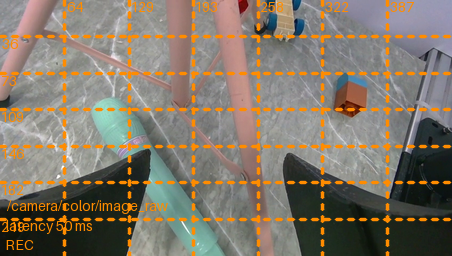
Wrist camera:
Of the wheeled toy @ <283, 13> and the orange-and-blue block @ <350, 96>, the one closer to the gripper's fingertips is the orange-and-blue block.
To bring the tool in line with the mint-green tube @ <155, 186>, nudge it left.
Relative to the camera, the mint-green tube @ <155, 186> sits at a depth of 244 mm.
